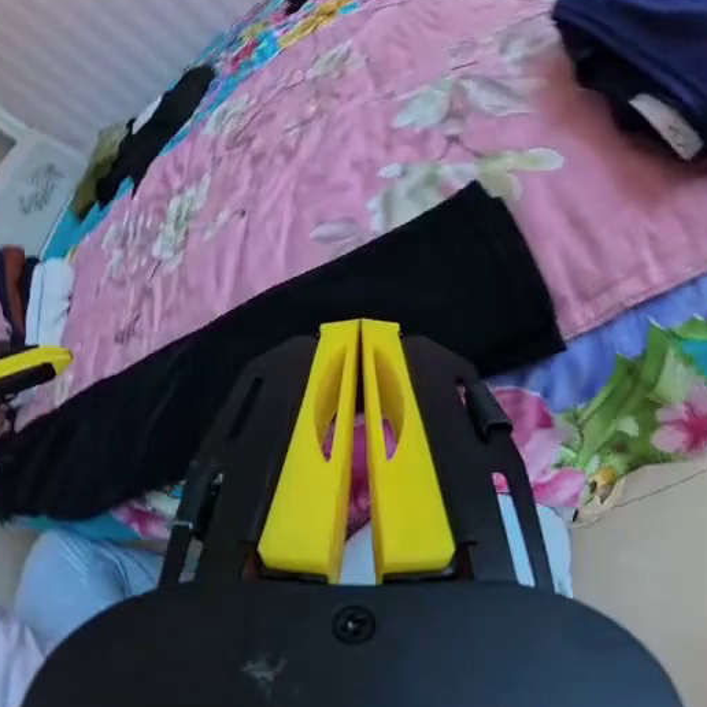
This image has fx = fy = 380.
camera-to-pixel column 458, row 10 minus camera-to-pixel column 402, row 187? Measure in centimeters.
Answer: 6.7 cm
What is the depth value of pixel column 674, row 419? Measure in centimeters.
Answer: 18.3 cm
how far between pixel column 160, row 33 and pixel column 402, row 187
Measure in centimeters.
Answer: 175.1 cm
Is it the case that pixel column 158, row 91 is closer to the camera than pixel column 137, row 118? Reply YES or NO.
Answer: NO
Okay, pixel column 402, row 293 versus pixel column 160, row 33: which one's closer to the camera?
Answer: pixel column 402, row 293
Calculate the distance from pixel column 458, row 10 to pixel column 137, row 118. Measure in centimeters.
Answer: 128.6 cm
